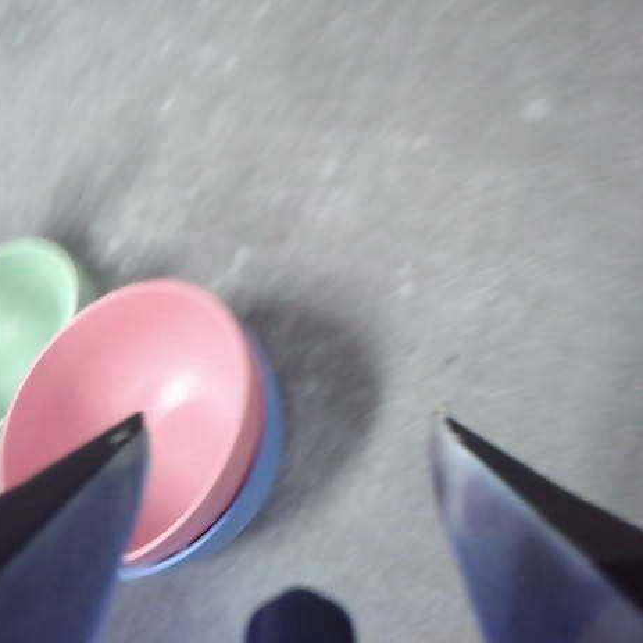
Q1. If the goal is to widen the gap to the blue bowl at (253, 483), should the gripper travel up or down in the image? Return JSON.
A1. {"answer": "up"}

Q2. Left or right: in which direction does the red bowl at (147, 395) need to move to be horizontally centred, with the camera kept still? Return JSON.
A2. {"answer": "right"}

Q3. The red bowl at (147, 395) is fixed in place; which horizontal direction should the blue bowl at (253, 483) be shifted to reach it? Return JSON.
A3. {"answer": "left"}

